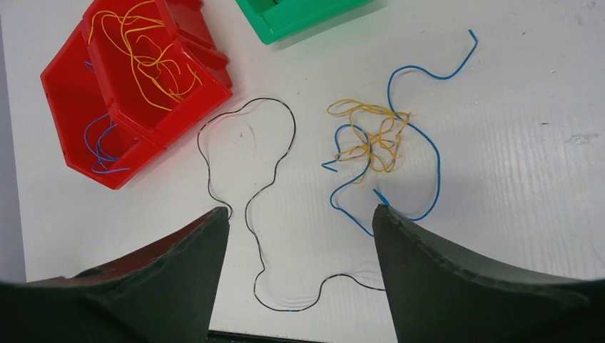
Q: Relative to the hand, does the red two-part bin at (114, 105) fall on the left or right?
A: Left
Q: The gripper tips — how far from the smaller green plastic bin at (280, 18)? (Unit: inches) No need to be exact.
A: About 8 inches
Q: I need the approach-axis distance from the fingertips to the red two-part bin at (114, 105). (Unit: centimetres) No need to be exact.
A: About 20 centimetres
